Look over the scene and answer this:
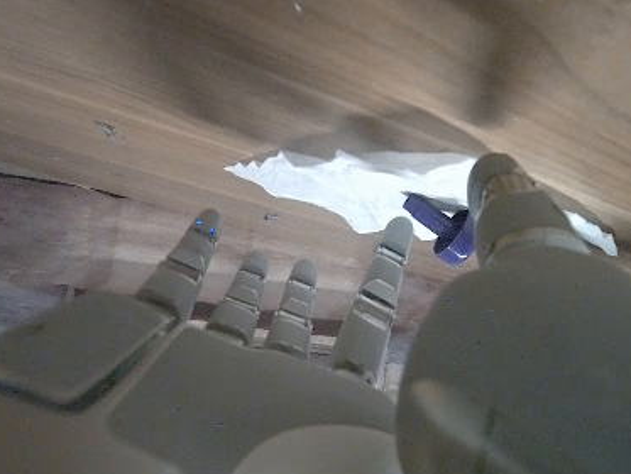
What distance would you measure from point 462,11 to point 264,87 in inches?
3.24

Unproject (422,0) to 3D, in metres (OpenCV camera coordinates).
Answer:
(0.025, -0.052, 0.094)

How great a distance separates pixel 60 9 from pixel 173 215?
62.0 cm

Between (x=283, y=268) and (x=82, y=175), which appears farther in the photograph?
(x=283, y=268)

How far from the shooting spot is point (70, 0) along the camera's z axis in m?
0.127

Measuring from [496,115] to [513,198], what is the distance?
0.055 metres

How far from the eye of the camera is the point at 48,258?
26.22 inches

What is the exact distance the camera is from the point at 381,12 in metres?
0.100

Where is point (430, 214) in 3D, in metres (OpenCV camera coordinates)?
(0.074, -0.013, 0.243)

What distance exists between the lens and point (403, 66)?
12.0 centimetres

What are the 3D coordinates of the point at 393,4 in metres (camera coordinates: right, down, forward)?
(0.019, -0.053, 0.097)

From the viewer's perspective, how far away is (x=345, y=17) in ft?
0.346

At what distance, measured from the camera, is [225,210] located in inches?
22.07

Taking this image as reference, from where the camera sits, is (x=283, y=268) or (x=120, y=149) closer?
(x=120, y=149)

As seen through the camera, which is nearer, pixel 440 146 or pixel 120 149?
pixel 440 146

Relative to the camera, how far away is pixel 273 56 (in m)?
0.131

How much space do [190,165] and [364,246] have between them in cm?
32.6

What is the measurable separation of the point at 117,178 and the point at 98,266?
0.862ft

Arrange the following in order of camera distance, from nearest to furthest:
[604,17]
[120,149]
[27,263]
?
[604,17] < [120,149] < [27,263]

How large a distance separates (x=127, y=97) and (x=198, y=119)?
0.120 feet

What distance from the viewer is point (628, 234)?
228 mm

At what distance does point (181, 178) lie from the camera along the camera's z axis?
38.8cm

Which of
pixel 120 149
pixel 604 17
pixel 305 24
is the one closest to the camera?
pixel 604 17
